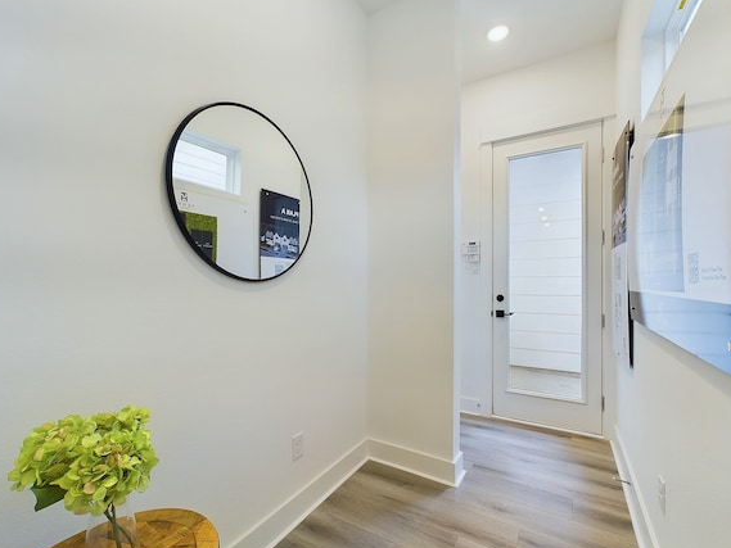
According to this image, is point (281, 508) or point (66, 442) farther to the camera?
point (281, 508)

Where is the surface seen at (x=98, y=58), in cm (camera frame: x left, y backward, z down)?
(80, -100, -65)

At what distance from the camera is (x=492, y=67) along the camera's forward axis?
278cm

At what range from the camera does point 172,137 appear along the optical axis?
3.82 feet

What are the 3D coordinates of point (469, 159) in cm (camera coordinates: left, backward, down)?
(-97, -296, -105)

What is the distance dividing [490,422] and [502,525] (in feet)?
4.03

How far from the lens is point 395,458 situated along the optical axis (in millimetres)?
2132

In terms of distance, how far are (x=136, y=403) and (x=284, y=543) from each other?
40.2 inches

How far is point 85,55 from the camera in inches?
38.2

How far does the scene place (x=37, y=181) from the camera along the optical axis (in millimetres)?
881

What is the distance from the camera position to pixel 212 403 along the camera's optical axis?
128 cm

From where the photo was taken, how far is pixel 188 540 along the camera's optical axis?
0.80m

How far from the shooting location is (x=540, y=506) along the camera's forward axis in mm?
1705

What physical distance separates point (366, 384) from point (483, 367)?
1224 millimetres

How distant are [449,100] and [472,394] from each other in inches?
95.2

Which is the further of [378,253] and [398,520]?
[378,253]

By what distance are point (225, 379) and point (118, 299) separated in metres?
0.50

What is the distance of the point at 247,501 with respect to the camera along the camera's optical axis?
141 centimetres

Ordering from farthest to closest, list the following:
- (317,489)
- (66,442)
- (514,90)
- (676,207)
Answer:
(514,90) > (317,489) > (676,207) > (66,442)

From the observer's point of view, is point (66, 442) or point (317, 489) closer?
point (66, 442)

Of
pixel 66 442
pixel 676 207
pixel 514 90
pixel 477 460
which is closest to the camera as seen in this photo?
pixel 66 442

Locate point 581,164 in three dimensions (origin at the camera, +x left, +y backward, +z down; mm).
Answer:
(-1745, -2561, -877)

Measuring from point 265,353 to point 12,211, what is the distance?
953 millimetres
